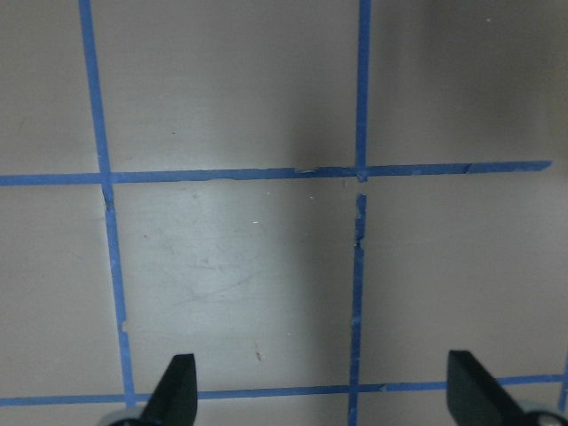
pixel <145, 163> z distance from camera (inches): 15.2
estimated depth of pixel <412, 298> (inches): 17.3
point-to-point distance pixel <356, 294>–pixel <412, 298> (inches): 2.4
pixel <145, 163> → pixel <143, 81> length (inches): 2.9
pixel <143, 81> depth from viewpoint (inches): 14.3
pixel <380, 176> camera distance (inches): 15.7
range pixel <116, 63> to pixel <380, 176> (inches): 10.1
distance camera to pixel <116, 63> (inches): 14.1
